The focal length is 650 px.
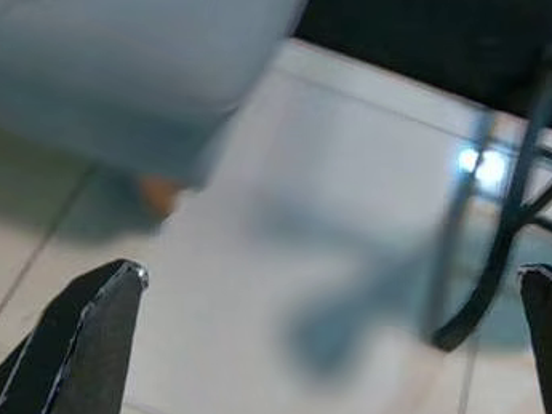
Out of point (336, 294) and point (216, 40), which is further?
point (336, 294)

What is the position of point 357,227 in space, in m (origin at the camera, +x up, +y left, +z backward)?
(-0.027, -0.105, -0.839)

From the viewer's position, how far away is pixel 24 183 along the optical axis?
813mm

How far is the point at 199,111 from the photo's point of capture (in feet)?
1.719

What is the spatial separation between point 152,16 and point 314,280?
0.402 m

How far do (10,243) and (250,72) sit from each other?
0.424 meters

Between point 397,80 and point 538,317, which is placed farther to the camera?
point 397,80

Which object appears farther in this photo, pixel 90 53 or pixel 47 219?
pixel 47 219

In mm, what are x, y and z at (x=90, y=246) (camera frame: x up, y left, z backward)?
(-47, 221, -781)

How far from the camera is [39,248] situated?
2.577ft

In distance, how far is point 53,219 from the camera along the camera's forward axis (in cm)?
79.5

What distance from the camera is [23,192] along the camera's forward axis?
2.653ft

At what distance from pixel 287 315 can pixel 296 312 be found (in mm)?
12

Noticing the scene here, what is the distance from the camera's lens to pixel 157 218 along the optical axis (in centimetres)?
79.6

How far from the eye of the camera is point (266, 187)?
836mm

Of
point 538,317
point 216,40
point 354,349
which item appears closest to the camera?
point 538,317

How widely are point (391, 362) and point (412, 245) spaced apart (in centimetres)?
16.0

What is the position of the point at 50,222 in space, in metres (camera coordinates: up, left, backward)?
(-0.019, 0.273, -0.794)

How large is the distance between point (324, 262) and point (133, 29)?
1.328 feet

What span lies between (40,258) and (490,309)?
555 mm

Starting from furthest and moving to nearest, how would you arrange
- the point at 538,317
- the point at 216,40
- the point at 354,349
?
the point at 354,349 > the point at 216,40 > the point at 538,317

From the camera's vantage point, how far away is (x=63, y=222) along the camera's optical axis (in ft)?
2.602

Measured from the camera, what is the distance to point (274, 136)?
86.1 centimetres
